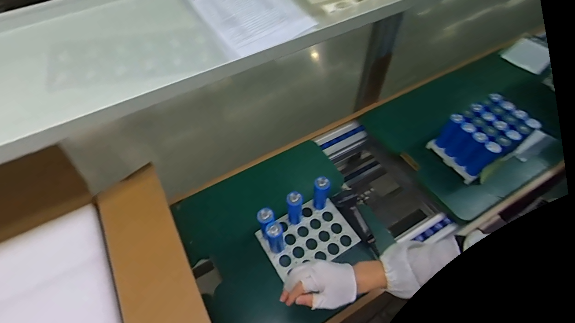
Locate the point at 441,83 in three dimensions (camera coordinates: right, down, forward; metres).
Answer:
(0.693, -0.350, 1.328)

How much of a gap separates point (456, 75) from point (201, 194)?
1144mm

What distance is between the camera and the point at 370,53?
3.567 feet

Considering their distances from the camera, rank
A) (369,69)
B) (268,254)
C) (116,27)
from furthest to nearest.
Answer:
(369,69) → (268,254) → (116,27)

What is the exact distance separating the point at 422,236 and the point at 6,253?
1.015m

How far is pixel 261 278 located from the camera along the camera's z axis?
81.9 cm

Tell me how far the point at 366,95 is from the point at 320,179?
790mm

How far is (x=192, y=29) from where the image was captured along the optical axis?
0.482 meters

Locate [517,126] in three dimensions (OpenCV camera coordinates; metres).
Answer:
(0.643, -0.099, 0.824)

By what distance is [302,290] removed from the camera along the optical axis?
514 millimetres

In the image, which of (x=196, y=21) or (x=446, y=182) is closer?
(x=196, y=21)

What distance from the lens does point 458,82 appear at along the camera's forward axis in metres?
1.287

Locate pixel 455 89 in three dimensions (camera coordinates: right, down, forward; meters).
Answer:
(0.761, -0.323, 1.333)

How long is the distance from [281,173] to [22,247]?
0.639 metres

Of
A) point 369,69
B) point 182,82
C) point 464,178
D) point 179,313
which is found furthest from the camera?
point 369,69

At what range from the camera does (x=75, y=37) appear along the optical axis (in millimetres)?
460

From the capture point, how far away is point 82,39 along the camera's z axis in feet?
1.509

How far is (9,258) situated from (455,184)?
1.147 m

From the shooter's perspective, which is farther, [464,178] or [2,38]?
[464,178]

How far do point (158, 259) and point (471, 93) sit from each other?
1.410m

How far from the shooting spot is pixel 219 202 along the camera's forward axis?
0.828 m

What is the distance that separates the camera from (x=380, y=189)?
4.570ft

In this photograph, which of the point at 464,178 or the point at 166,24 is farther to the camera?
the point at 464,178
